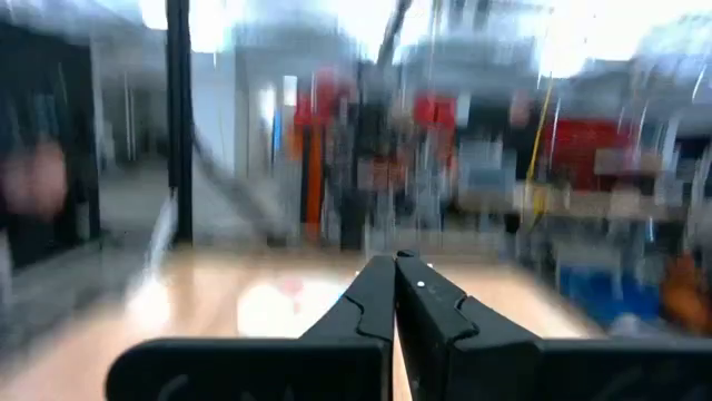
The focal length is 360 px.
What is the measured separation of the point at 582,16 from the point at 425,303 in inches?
157.18

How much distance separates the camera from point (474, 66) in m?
3.307

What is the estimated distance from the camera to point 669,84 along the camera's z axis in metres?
3.136

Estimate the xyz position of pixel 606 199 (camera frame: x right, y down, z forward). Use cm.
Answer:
(178.4, -1.5, 256.3)

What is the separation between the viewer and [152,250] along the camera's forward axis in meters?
0.675

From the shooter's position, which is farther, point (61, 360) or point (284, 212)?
point (284, 212)

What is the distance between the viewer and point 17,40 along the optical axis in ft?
6.678

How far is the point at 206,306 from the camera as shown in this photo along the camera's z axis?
53.9 cm

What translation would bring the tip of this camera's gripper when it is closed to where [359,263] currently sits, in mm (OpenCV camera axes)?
(-8, 112, 659)

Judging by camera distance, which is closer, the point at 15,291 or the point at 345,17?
the point at 15,291

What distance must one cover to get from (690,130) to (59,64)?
4.947 m

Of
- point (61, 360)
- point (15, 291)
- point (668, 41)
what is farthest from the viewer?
point (668, 41)

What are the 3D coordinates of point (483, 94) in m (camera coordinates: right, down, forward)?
(1.164, -1.007, 3.348)

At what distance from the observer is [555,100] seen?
326.6 centimetres

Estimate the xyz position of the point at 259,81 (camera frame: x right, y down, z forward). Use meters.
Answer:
(-0.919, -1.114, 3.327)

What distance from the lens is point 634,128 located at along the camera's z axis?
3216 millimetres

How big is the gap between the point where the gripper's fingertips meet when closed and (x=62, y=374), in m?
0.450

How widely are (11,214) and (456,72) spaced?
135.23 inches

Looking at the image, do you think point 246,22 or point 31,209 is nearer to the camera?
point 31,209

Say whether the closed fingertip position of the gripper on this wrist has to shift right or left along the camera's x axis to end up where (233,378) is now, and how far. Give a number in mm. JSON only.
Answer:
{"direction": "left", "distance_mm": 23}

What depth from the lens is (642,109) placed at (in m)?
3.201

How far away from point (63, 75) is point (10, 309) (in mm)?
1487

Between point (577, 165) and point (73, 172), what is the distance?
4113 millimetres

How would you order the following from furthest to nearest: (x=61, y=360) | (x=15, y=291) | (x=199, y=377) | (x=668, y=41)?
(x=668, y=41) > (x=15, y=291) > (x=61, y=360) > (x=199, y=377)

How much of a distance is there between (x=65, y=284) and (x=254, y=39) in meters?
2.427

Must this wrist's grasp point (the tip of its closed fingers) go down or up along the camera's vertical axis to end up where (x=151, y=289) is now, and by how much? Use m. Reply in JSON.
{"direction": "down", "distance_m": 0.124}

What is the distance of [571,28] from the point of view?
315.6 cm
